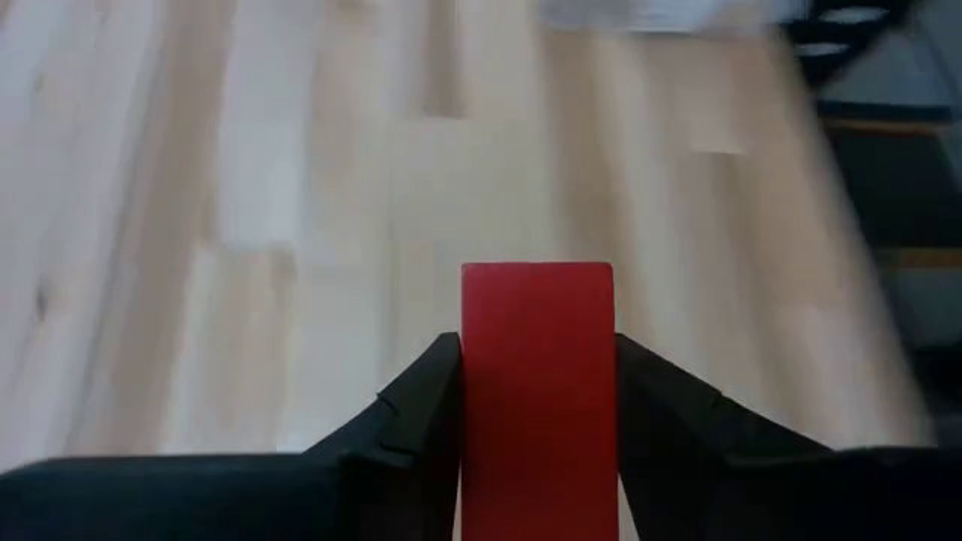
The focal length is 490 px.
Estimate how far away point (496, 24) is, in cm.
31.5
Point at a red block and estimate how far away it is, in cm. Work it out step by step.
Location: (538, 468)
Opposite edges: (466, 401), (615, 401)
Size in the image = 615 - 466 = 149 px
Physical size: about 2.8 cm
Depth = focal length * physical size / size in the image = 490 * 2.8 / 149 = 9.2 cm
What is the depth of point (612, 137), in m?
0.296
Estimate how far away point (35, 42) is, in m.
0.254
